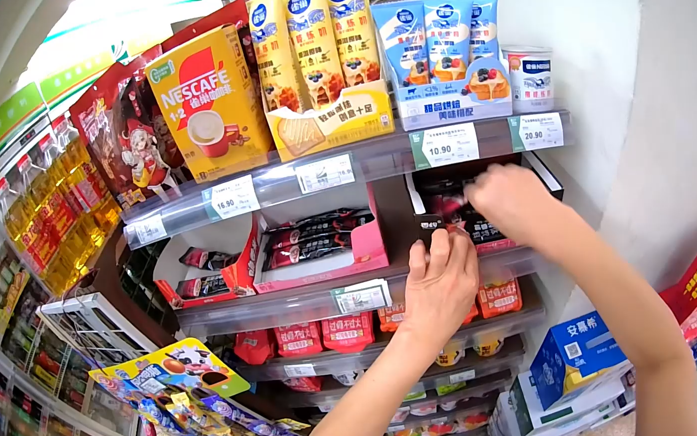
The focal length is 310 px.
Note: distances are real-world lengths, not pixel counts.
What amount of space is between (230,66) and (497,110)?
0.905ft

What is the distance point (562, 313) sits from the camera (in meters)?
0.449

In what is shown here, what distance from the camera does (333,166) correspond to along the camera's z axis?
0.319 metres

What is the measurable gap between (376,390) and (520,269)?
0.337m

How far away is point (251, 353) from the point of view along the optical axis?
52.9cm

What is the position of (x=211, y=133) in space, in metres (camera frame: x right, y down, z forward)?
(-0.148, -0.089, 0.298)

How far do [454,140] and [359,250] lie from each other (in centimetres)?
16.5

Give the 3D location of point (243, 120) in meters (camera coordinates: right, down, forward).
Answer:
(-0.110, -0.099, 0.292)

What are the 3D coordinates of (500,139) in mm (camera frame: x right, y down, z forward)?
(160, -87, 296)

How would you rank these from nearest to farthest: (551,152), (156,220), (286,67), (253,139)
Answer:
(286,67)
(253,139)
(156,220)
(551,152)

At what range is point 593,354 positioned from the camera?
40.3 cm

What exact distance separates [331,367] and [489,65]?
1.936 feet

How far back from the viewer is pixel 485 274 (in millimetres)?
479

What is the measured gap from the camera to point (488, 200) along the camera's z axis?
0.284m

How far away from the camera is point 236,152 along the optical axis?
316mm

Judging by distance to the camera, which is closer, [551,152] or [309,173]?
[309,173]

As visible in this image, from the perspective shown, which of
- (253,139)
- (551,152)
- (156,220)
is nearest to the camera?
(253,139)

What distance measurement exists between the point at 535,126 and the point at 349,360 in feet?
1.720

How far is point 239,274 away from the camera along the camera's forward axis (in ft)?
1.277

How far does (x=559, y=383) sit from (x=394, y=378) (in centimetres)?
42.6

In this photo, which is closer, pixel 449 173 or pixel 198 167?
pixel 198 167

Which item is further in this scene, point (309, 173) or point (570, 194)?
point (570, 194)

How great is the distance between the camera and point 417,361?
295 mm
